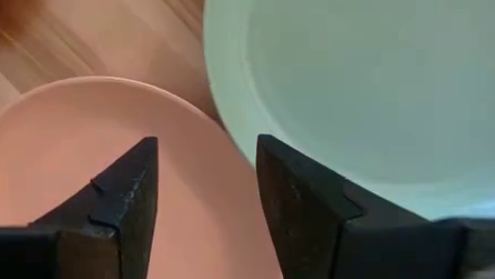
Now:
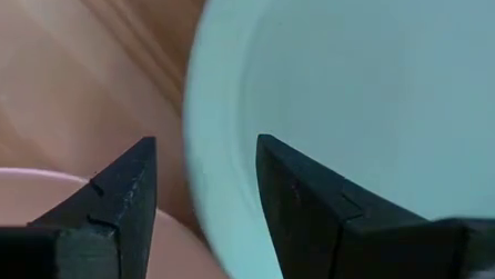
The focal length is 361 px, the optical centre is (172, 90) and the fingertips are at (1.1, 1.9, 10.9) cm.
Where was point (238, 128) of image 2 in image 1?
[247, 60]
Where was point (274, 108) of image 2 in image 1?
[273, 48]
